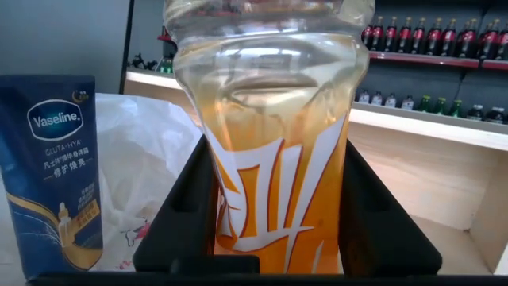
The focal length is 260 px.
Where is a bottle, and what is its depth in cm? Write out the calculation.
Location: (405, 36)
Edge pixels: (403, 52), (408, 18)
Apparent span = √((408 − 403)² + (52 − 18)²) = 34 px
Physical span ≈ 19.7 cm
Distance from the camera = focal length × physical span / apparent span = 260 × 19.7 / 34 = 150.6 cm
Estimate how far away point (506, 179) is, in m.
0.354
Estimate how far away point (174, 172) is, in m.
0.334
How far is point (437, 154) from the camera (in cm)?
41.8
